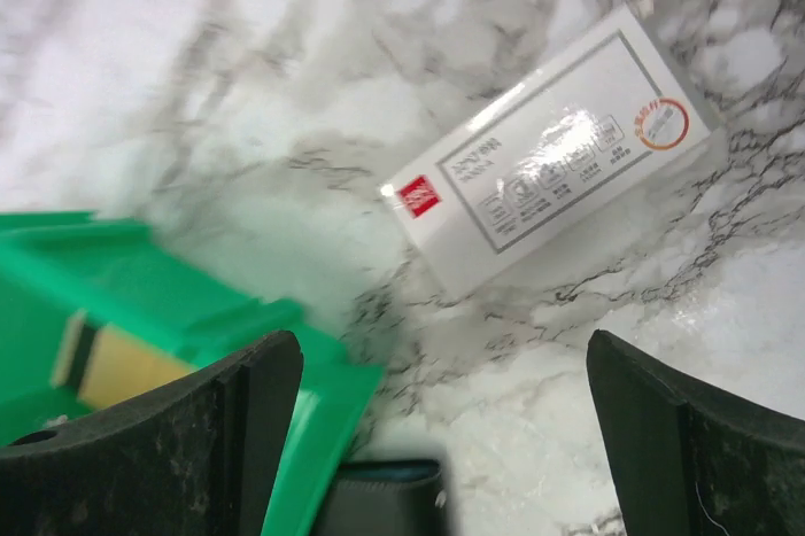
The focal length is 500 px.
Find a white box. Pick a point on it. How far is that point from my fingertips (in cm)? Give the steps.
Where the fingertips would meet: at (441, 341), depth ≈ 14.9 cm
White box: at (555, 144), depth ≈ 18.2 cm
Forward = object depth - fingertip depth = 18.2 - 14.9 = 3.3 cm
Right of the fingertips ≈ 4.0 cm
Down from the fingertips ≈ -6.8 cm
Distance = sqrt(forward^2 + right^2 + down^2) = sqrt(3.3^2 + 4.0^2 + (-6.8)^2) = 8.6 cm
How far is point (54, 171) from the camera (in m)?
0.256
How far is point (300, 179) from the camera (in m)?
0.234
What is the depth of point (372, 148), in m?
0.226
